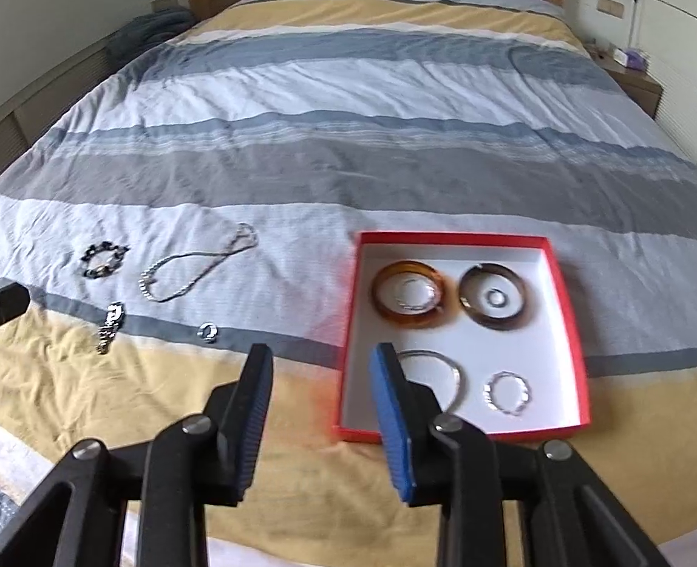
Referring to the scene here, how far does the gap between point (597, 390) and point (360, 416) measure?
8.66 inches

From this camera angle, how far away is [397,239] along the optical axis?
14.80 inches

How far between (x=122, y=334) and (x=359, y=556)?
319 millimetres

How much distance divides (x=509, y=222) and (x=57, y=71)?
1.88 metres

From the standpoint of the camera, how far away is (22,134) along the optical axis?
103.4 cm

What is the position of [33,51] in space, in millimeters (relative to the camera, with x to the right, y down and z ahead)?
(-1346, -974, 923)

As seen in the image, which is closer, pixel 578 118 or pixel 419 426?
pixel 419 426

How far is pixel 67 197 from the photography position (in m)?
0.51

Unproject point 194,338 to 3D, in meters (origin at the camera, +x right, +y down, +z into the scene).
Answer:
(-0.150, 0.056, 0.343)

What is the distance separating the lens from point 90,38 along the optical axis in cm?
120.8

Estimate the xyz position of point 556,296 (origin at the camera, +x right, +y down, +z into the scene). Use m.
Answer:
(0.204, 0.016, 0.325)

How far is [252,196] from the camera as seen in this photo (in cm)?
46.9

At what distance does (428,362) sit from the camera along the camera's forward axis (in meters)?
0.32

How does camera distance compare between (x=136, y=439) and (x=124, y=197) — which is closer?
(x=136, y=439)

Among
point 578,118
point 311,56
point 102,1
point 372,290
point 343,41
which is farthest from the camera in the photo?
point 102,1

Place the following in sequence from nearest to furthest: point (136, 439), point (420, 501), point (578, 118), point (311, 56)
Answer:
1. point (420, 501)
2. point (136, 439)
3. point (578, 118)
4. point (311, 56)

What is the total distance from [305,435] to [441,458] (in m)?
0.23

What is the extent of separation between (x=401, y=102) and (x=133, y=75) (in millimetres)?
899

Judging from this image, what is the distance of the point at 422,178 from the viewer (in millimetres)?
476

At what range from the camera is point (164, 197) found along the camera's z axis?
0.49m

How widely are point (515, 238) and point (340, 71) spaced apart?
24.21 inches

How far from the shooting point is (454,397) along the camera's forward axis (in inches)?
11.75

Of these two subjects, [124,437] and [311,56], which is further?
[311,56]
